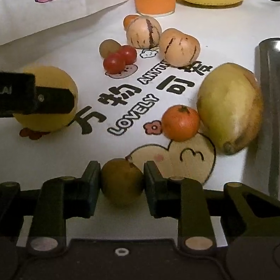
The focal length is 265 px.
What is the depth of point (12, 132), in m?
0.232
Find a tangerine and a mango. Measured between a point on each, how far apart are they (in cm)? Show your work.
Tangerine: pixel (181, 122), depth ≈ 19.0 cm
Mango: pixel (230, 106), depth ≈ 16.5 cm
Gap across the image ≈ 3.1 cm
Depth gap = 19.0 − 16.5 = 2.5 cm
Straight-line distance = √(gap across the image² + depth gap²) = √(3.1² + 2.5²) = 4.0 cm
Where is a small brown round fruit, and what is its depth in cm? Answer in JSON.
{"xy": [122, 185], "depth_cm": 11.8}
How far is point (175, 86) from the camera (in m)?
0.268
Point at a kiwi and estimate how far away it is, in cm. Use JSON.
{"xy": [109, 47], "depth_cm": 32.5}
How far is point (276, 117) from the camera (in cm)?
20.5
